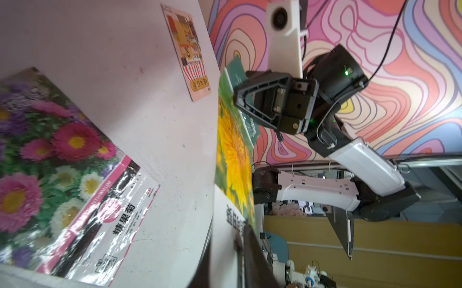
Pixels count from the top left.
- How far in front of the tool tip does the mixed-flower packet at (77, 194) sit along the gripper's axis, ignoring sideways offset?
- 5.3 cm
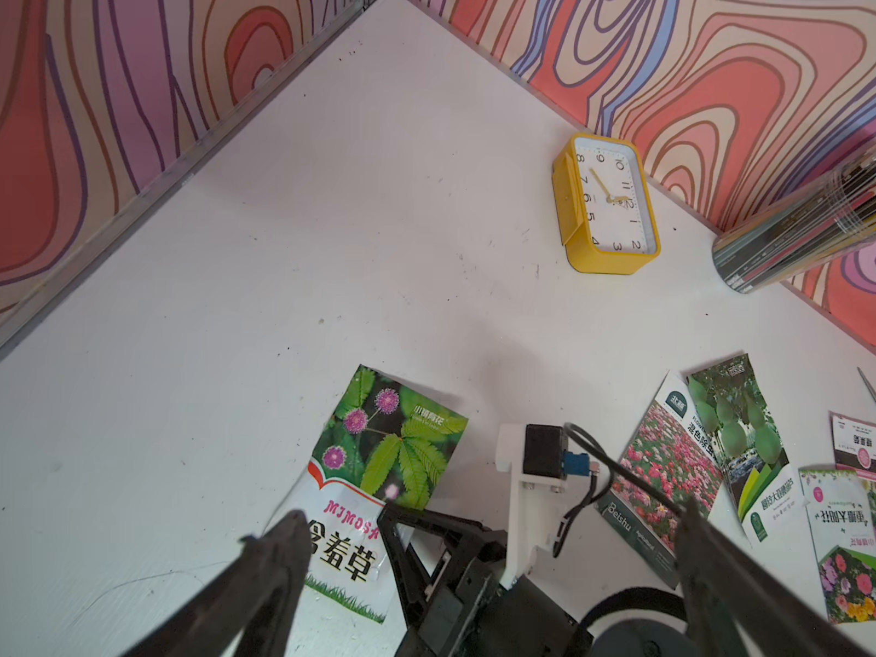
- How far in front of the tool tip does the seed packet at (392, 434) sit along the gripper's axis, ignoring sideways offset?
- 17.1 cm
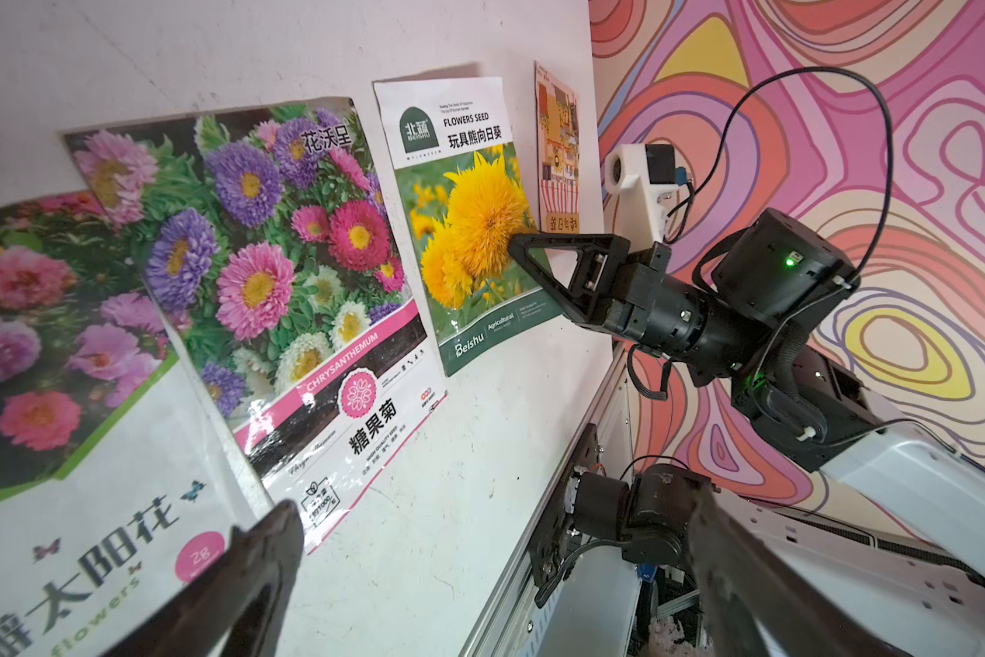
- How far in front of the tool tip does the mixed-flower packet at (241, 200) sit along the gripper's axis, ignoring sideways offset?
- 9.2 cm
